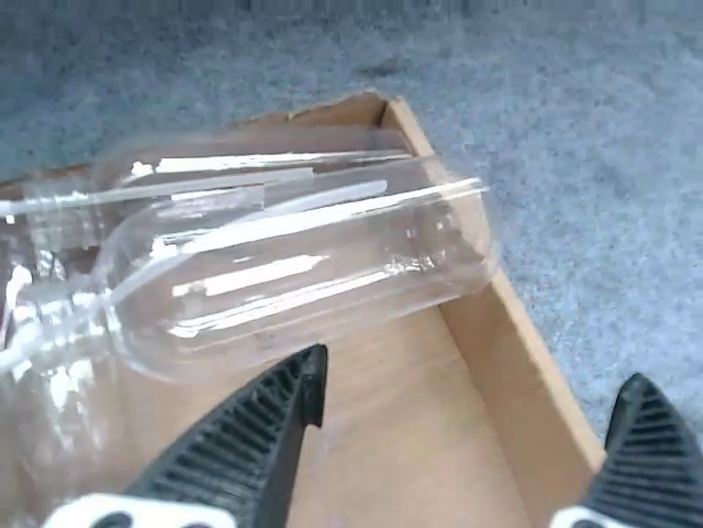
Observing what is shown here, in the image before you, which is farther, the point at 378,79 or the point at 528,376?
the point at 378,79

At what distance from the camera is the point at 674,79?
0.248 meters

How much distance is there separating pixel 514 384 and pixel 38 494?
0.142 m

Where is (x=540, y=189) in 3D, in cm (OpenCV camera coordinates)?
(7.6, -3.2, 21.4)

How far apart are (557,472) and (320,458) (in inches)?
2.83

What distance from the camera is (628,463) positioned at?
8.7 centimetres

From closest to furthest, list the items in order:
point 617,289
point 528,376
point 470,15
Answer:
point 528,376 → point 617,289 → point 470,15

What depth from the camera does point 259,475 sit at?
86 mm

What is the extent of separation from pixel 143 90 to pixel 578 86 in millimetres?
200

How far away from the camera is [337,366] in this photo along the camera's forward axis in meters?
0.172

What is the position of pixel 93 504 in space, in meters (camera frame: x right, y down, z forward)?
(-0.040, 0.035, 0.072)

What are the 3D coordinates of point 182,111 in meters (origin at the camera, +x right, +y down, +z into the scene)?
(-0.077, -0.065, 0.211)

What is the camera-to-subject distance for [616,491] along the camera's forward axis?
0.081 meters

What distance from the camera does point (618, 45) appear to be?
25.4cm

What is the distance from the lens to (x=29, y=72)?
0.213 meters

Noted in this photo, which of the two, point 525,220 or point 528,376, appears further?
point 525,220

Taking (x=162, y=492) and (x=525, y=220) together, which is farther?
(x=525, y=220)

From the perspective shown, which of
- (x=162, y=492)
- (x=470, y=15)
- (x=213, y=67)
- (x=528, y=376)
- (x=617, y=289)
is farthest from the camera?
(x=470, y=15)

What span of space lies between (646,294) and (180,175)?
179mm

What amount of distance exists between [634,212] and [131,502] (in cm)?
21.4

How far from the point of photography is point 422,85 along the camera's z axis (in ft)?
0.756

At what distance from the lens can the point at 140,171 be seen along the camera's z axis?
0.136 meters

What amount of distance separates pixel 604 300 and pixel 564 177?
0.057m
